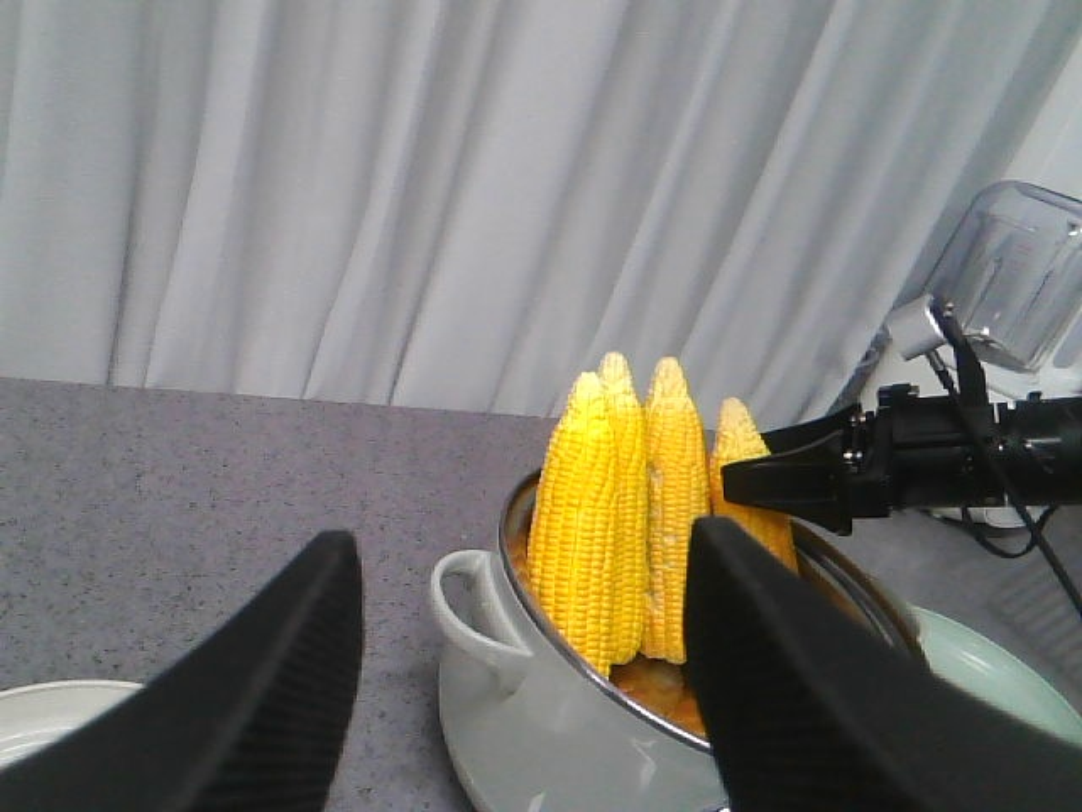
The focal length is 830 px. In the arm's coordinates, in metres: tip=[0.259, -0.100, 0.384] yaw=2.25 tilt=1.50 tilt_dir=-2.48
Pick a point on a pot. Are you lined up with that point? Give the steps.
Pot: pixel (543, 735)
Going straight down, the gripper lands: below the image
Offset right in the image ≈ 0.080 m
Offset up in the image ≈ 0.172 m
Image right, in the arm's axes = (cos(yaw), sin(yaw)) = (cos(2.25), sin(2.25)) = (-0.628, 0.778)
Image up, in the arm's axes = (-sin(yaw), cos(yaw)) = (-0.778, -0.628)
Move = offset right * image right + offset up * image up = 0.080 * (-0.628, 0.778) + 0.172 * (-0.778, -0.628) = (-0.184, -0.046) m
Goal = tip + move = (0.259, -0.100) + (-0.184, -0.046) = (0.075, -0.146) m
Distance to move = sqrt((-0.184)^2 + (-0.046)^2) = 0.190 m
Lined up (within 0.02 m)? 0.190 >= 0.02, so no
